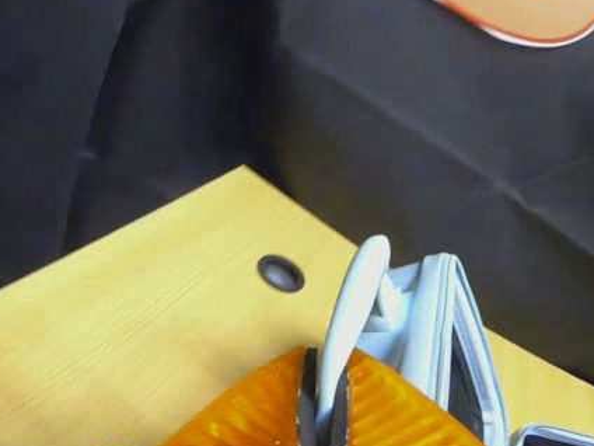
I want the depth gap: how far behind the spot at pixel (290, 327) is the spot at pixel (93, 177)?
23.7 cm.
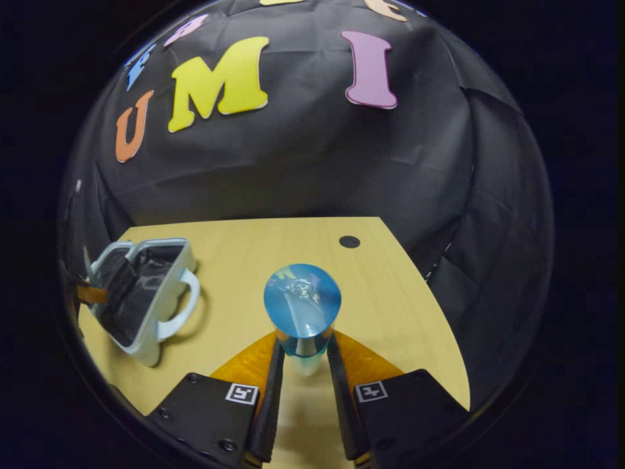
I want the depth gap: how far behind the spot at pixel (299, 284) is the spot at pixel (204, 271)?
37.0 cm.
